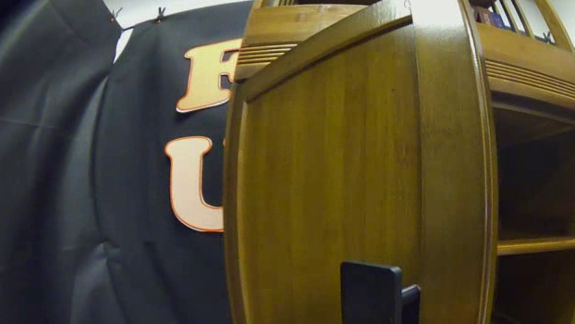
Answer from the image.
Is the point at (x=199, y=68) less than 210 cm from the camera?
Yes
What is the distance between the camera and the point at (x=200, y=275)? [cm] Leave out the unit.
87.4
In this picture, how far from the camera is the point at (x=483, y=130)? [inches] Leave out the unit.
4.2
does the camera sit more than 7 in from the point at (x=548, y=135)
Yes
